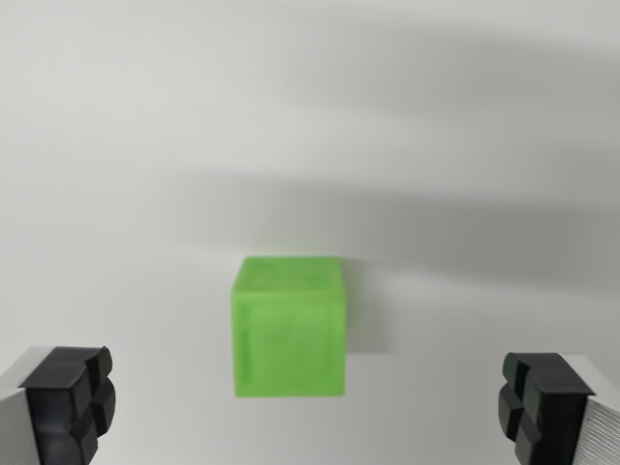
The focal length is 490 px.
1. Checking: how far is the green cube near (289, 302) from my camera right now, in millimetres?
Approximately 222 millimetres.
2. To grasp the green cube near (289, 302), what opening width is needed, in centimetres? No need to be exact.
Just about 5 centimetres.
